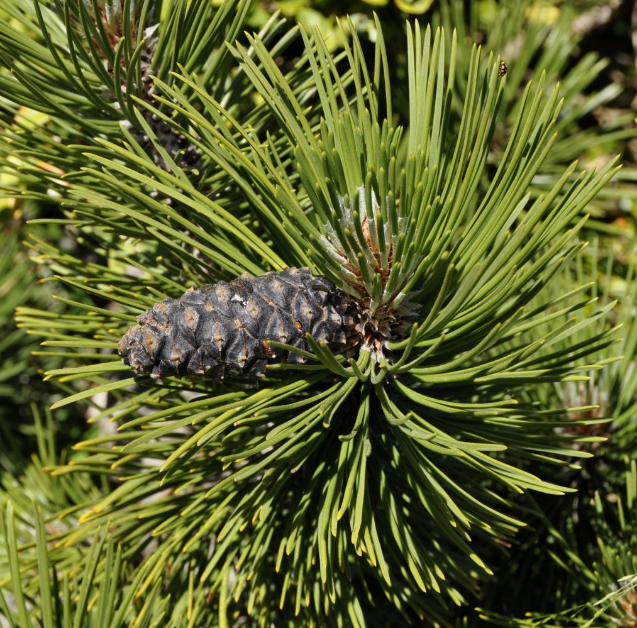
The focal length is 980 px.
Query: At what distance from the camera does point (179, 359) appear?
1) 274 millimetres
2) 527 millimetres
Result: 1) 274 millimetres
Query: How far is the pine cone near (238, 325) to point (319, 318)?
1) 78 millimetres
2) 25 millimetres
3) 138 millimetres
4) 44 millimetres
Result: 2) 25 millimetres
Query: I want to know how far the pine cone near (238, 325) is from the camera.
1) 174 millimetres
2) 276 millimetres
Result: 2) 276 millimetres
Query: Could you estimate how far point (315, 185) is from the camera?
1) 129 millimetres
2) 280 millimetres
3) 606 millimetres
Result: 2) 280 millimetres
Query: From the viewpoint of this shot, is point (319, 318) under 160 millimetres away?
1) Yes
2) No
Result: 2) No
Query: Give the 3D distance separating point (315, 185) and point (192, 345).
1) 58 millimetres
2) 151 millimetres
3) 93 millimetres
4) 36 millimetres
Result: 1) 58 millimetres
